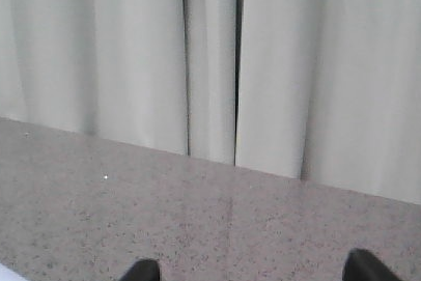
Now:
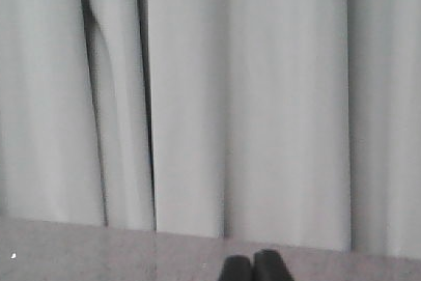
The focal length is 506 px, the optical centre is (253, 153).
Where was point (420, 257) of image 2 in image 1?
out of view
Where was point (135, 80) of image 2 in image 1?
[225, 13]
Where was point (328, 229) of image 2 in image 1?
[409, 182]
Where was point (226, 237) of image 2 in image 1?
[303, 179]
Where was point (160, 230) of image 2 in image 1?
[239, 165]
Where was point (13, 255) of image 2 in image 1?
[105, 176]
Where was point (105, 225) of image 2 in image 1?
[188, 154]
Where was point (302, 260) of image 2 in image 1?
[379, 212]
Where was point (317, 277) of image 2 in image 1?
[394, 230]
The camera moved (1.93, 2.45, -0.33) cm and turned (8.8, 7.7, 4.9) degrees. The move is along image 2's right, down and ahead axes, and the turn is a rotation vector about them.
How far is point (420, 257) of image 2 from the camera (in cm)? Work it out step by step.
Match in image 1: out of view, so can't triangulate
Depth by eye ≈ 62.6 cm
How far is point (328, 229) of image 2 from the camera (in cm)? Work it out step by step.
Match in image 1: (409, 182)
Lens distortion: small
Without the rotation = (409, 182) rotated by (-8.8, -7.7, -4.9) degrees = (344, 249)
Shift in y = 249 - 229 = 20 px
Pixels from centre = 249 - 153 = 96 px
Depth = (focal length * move down - pixels from centre * move ahead) / shift = (506 * 2.45 - 96 * (-0.33)) / 20 = (1239.7 - (-31.68)) / 20 = 1271.38 / 20 = 63.6 cm
